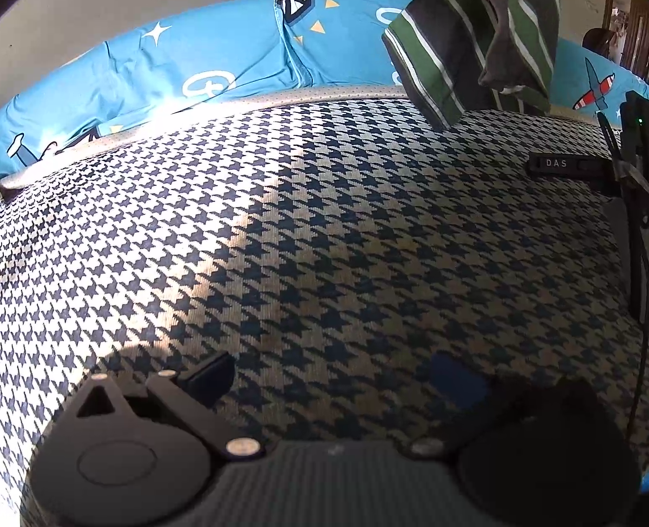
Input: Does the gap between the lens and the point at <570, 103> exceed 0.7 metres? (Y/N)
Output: N
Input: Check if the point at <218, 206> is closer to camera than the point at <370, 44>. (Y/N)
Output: Y
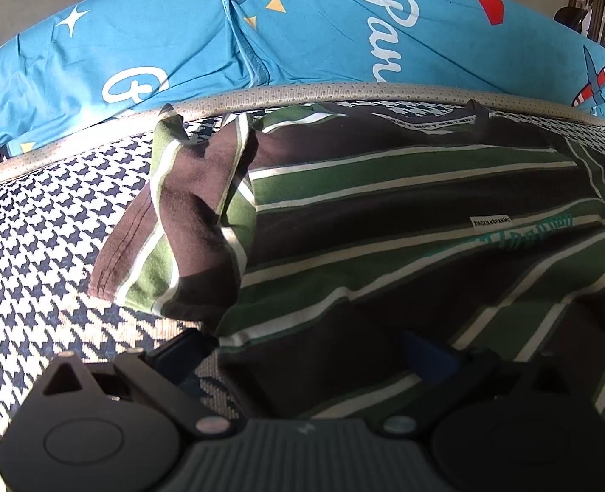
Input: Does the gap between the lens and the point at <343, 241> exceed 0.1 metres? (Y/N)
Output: Y
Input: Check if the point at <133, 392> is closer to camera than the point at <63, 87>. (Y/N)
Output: Y
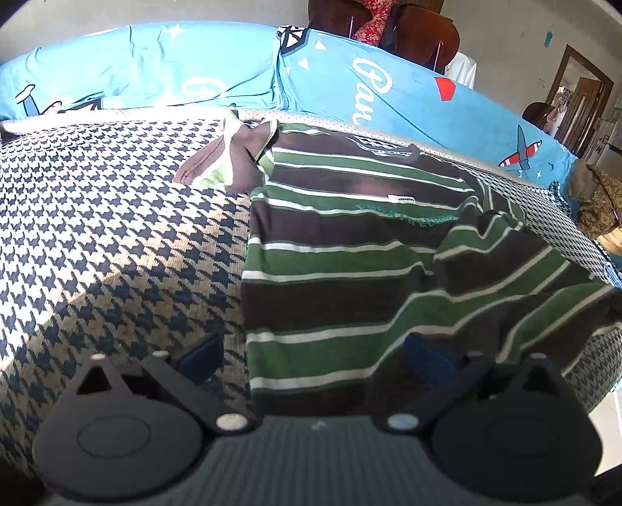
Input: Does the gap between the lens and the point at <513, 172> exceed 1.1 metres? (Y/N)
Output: N
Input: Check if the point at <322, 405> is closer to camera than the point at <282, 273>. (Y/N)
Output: Y
